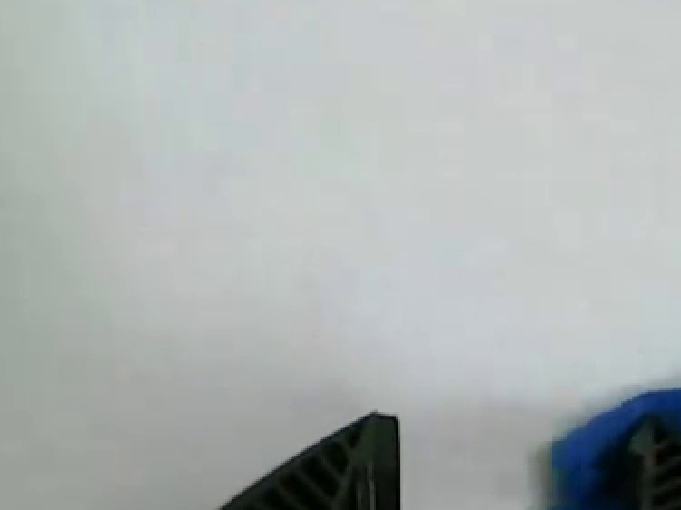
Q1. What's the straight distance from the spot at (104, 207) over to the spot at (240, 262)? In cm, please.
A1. The distance separating the spot at (104, 207) and the spot at (240, 262) is roughly 2.2 centimeters.

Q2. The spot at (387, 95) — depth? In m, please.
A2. The spot at (387, 95) is at a depth of 0.118 meters.

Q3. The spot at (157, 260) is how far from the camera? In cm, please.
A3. The distance from the camera to the spot at (157, 260) is 13.0 centimeters.

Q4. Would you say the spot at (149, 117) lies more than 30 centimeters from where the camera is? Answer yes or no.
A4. No.

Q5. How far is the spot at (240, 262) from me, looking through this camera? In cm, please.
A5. The z-distance from the camera to the spot at (240, 262) is 12.7 centimeters.

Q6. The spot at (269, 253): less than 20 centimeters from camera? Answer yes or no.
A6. Yes.

